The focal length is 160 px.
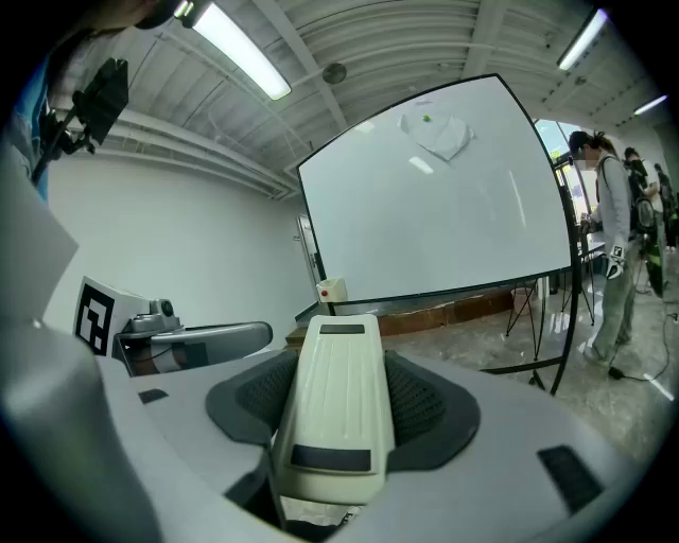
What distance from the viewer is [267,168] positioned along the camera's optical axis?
207.9 centimetres

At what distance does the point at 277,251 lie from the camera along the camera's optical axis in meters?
2.550

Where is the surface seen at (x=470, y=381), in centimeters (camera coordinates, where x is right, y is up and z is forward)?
(5.9, -5.1, 5.3)

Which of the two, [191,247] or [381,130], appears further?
[191,247]

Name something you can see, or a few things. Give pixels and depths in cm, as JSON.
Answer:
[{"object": "whiteboard", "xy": [435, 211], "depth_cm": 45.0}]

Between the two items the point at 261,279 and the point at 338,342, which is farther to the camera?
the point at 261,279

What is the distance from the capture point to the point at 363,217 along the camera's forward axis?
58.4 cm

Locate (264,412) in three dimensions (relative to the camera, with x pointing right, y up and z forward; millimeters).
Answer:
(-41, -76, 65)

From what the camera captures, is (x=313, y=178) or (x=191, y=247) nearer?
(x=313, y=178)

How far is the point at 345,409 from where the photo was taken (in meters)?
0.074

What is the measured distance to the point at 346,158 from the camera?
547 millimetres

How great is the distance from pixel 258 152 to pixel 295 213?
152.3cm

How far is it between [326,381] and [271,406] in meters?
0.036

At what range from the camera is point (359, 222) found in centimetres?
59.7

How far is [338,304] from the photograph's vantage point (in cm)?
76.0

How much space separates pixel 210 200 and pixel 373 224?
2.109 m

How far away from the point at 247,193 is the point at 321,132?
4.611 feet

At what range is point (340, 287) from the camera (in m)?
0.726
